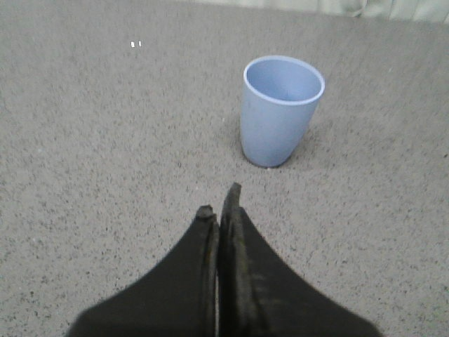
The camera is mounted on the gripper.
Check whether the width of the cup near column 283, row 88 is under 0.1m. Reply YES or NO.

YES

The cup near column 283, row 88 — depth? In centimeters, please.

38cm

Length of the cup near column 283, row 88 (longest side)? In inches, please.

5in

